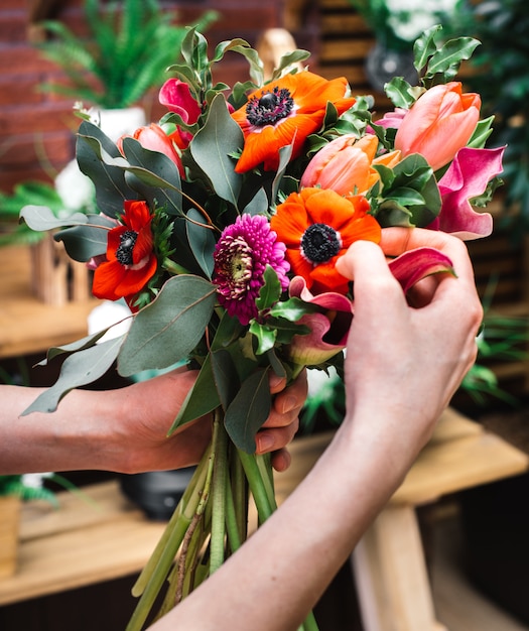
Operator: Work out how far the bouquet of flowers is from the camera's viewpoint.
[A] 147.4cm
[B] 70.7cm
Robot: B
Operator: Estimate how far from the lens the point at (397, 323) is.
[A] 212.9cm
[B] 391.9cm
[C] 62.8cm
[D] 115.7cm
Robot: C
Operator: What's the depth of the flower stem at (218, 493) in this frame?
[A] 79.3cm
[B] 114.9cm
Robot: A
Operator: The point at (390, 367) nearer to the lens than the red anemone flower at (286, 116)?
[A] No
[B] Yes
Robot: B
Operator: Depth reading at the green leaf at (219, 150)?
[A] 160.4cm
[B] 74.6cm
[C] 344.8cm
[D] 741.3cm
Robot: B
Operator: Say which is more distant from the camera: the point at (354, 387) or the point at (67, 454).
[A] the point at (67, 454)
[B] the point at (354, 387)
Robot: A
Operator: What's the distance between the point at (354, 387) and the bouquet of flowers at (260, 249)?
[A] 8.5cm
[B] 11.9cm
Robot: B
